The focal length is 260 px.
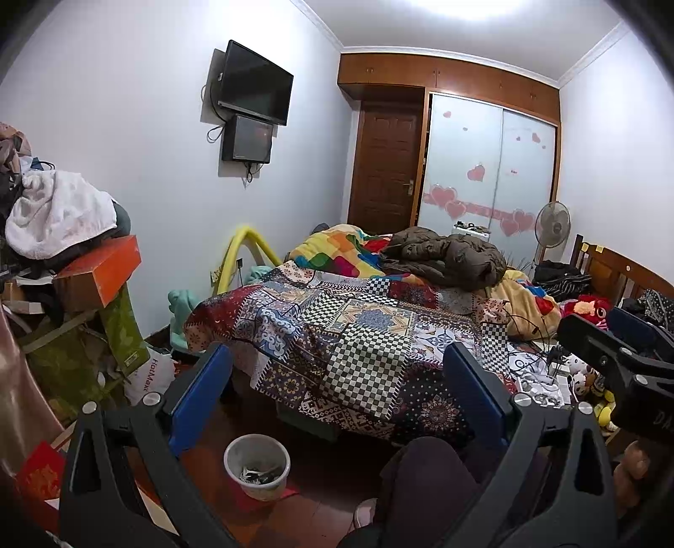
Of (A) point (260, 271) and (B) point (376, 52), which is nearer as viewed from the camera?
(A) point (260, 271)

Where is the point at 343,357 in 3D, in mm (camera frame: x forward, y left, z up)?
(654, -16, -224)

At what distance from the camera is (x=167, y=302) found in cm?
116.9

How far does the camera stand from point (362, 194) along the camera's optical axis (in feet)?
10.841

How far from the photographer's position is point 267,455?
637 mm

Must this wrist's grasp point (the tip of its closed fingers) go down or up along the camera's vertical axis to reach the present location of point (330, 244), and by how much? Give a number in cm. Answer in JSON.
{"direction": "up", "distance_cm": 17.1}

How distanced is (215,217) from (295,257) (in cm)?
60.3

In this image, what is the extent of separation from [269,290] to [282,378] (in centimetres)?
30.4

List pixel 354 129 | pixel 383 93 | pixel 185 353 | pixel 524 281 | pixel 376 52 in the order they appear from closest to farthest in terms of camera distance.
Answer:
pixel 185 353
pixel 524 281
pixel 376 52
pixel 383 93
pixel 354 129

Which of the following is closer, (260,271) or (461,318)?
(461,318)

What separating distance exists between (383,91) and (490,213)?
1814 mm

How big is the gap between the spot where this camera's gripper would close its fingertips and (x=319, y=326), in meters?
0.624

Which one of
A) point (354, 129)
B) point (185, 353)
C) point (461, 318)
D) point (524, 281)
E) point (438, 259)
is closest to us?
point (461, 318)

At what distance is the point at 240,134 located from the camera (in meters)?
1.286

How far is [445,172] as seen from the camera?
7.593ft

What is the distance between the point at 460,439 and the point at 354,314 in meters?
0.507

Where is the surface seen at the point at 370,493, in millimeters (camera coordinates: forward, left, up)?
(609, -110, -725)

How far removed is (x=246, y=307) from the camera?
2.360 ft

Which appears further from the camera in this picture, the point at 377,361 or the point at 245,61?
the point at 245,61

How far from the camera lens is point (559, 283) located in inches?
47.32

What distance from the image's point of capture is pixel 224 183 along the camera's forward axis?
140.0 centimetres

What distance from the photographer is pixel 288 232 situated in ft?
7.405

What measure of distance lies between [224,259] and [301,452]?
4.047 feet

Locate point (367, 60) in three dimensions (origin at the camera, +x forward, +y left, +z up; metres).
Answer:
(2.164, -0.332, 2.361)

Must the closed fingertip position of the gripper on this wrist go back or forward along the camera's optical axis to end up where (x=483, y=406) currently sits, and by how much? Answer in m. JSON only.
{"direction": "back", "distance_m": 0.053}

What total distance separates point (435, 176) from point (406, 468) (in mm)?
2558

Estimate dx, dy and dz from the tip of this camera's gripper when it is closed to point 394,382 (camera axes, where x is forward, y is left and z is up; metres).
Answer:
(0.483, -0.147, -0.250)
